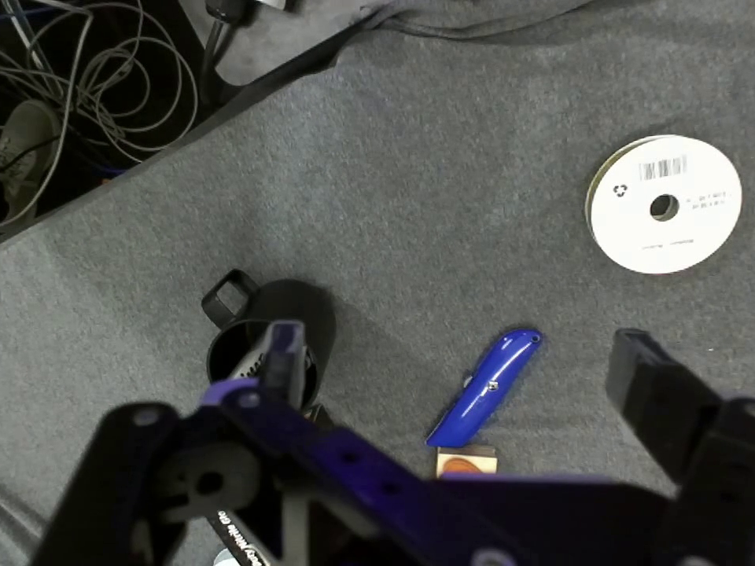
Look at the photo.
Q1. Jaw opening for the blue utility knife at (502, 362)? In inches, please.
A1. 1.3 inches

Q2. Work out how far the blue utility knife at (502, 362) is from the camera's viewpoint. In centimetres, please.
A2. 48.2 centimetres

